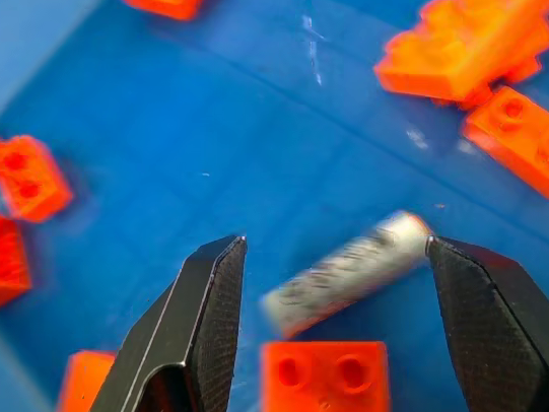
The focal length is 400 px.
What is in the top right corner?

Orange toy bricks

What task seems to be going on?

Picking up a small cylindrical object

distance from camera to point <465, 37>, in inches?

4.8

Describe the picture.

Two dark gripper fingers reach toward a pale, blurry cylinder on a blue surface with orange toy bricks scattered around it.

